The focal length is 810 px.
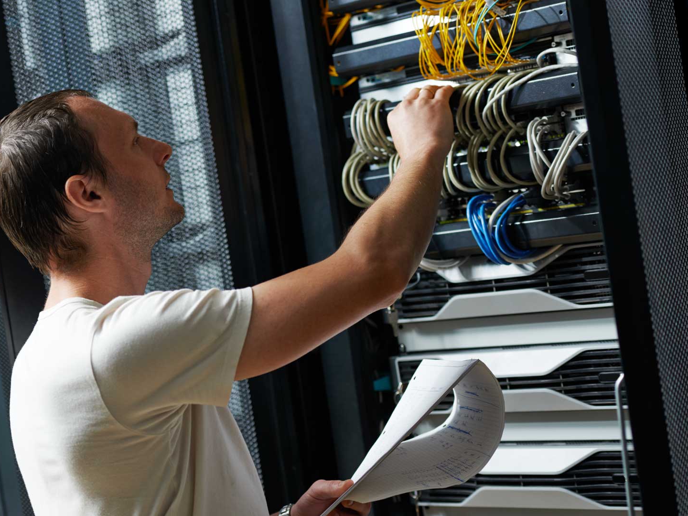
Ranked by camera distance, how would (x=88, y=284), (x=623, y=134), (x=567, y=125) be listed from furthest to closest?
(x=567, y=125)
(x=88, y=284)
(x=623, y=134)

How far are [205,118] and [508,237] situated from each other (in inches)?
24.6

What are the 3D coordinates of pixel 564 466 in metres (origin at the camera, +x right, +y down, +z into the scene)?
(0.40, 0.38, 1.49)

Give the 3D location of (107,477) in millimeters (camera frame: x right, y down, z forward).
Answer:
(-275, 255, 942)

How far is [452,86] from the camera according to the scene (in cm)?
137

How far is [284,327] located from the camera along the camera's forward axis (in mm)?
888

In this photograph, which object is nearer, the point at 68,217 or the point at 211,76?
the point at 68,217

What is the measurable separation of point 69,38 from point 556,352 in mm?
1017

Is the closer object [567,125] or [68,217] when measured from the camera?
[68,217]

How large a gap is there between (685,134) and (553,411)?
67 cm

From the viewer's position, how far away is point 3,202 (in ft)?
3.66

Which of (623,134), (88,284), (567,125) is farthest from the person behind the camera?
(567,125)

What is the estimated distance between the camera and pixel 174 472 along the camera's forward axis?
0.99m

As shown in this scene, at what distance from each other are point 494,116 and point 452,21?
189 millimetres

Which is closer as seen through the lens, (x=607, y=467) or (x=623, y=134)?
(x=623, y=134)

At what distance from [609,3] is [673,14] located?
0.20 meters

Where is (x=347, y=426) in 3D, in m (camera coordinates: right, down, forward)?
(0.01, 0.35, 1.68)

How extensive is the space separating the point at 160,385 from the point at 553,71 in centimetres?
85

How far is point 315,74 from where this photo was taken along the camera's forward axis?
1.61 m

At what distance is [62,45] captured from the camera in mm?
1375

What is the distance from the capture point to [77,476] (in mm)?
944

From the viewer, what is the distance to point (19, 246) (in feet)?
3.72

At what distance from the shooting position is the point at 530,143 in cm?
136
